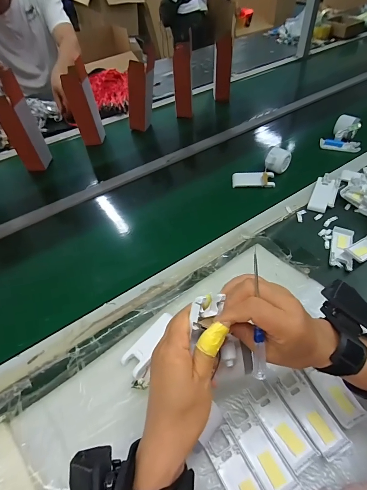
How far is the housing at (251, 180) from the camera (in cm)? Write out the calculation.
Edge pixels: (232, 177), (274, 177)
Real span: about 10.6 cm
Span in the image = 274 - 232 = 42 px
Focal length: about 280 px
Distance = focal length * real span / span in the image = 280 * 10.6 / 42 = 70.7 cm
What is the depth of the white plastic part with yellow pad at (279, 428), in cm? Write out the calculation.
Edge pixels: (252, 386), (307, 465)
Real span: about 12.7 cm
Span in the image = sqrt((307 - 252)^2 + (465 - 386)^2) = 96 px
Distance = focal length * real span / span in the image = 280 * 12.7 / 96 = 37.0 cm
